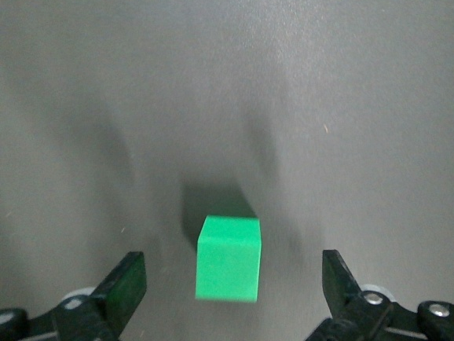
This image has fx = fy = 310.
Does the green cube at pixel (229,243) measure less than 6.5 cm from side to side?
Yes

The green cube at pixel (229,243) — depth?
Roughly 16.5 cm.

